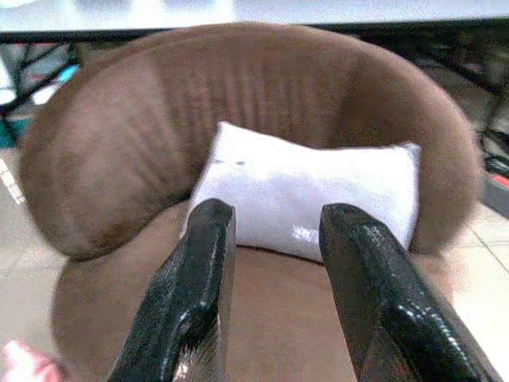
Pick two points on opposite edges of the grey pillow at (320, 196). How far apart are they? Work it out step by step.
True span: about 38.6 cm
Edges: (198, 183), (417, 208)
Span in pixels = sqrt((417 - 198)^2 + (208 - 183)^2) = 220 px
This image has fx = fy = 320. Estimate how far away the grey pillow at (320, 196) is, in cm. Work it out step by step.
Distance = focal length * true span / span in pixels = 320 * 38.6 / 220 = 56.1 cm
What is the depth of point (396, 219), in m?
0.501
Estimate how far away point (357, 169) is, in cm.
53.4
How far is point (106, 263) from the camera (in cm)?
60.9
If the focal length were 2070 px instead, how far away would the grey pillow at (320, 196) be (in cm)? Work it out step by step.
Distance = focal length * true span / span in pixels = 2070 * 38.6 / 220 = 363.2 cm
